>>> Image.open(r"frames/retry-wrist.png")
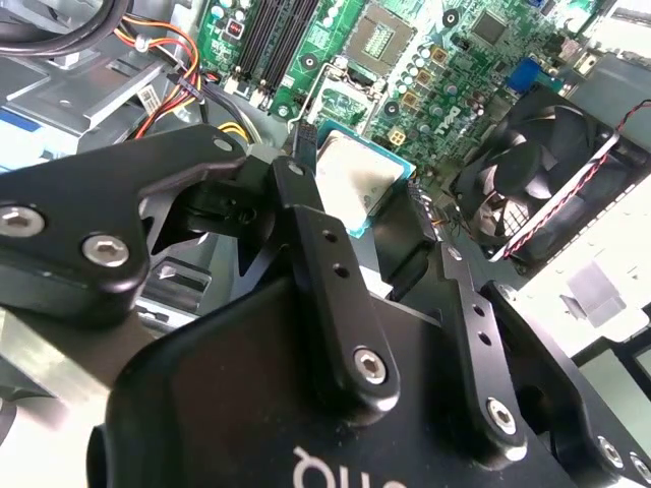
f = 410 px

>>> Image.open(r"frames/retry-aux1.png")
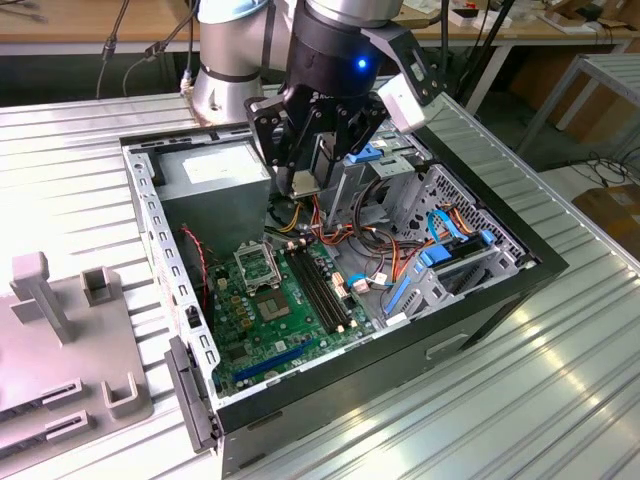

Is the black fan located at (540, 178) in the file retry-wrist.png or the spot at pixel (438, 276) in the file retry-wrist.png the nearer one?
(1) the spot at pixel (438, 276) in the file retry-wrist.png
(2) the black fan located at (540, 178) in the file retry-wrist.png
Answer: 1
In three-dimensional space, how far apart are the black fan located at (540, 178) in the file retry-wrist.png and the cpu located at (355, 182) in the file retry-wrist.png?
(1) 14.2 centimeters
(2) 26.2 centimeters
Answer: 1
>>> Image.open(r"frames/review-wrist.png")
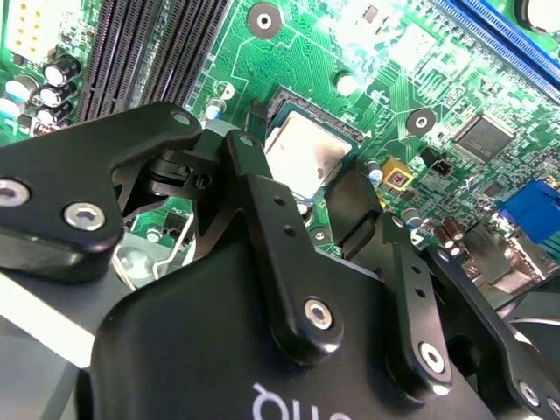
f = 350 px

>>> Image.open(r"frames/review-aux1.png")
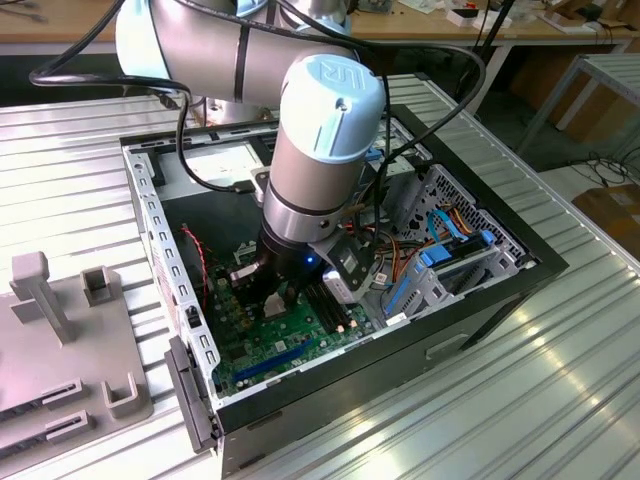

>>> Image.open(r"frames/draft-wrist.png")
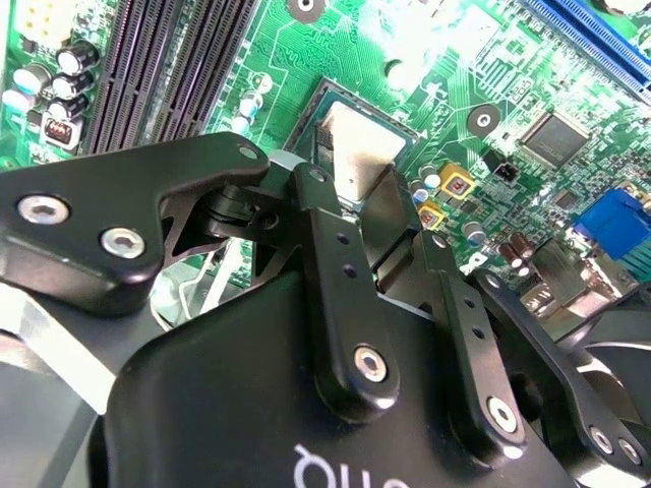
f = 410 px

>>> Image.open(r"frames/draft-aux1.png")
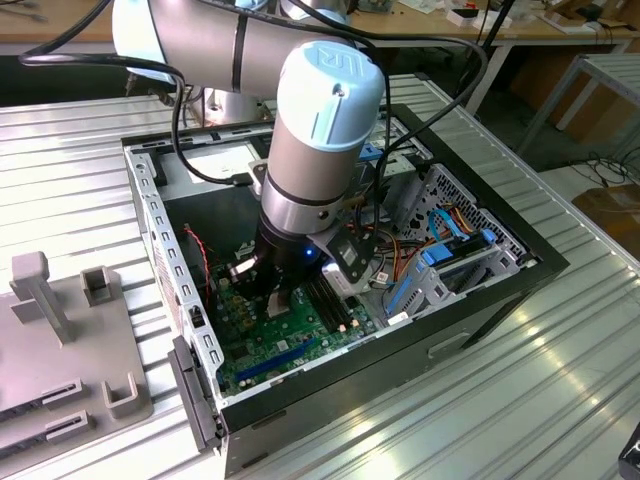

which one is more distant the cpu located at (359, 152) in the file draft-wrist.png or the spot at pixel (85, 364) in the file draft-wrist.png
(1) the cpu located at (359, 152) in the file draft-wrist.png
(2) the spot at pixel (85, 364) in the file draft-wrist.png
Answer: 1
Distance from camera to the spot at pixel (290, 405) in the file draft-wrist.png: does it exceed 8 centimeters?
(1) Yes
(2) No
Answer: 2
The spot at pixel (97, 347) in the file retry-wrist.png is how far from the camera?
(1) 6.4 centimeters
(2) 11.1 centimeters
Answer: 1
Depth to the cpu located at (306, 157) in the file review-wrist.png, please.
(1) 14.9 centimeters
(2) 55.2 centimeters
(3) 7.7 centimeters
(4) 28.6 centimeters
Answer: 1
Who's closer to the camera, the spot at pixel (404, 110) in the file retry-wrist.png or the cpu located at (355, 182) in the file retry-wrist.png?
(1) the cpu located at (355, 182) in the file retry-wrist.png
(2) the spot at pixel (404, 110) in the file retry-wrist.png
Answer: 1
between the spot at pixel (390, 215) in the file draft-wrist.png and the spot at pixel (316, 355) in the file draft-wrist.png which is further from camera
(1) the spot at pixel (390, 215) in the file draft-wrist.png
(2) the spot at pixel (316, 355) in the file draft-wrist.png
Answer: 1
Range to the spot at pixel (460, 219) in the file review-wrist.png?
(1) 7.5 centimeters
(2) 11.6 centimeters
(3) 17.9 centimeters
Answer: 3
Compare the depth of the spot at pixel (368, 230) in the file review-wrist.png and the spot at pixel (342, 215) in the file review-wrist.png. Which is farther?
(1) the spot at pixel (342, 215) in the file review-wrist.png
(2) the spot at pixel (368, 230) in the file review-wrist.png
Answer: 1
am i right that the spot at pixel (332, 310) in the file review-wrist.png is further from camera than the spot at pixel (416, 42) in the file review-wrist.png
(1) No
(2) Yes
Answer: 1
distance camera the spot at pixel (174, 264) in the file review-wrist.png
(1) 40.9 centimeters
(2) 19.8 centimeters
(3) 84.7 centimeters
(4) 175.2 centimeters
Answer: 2
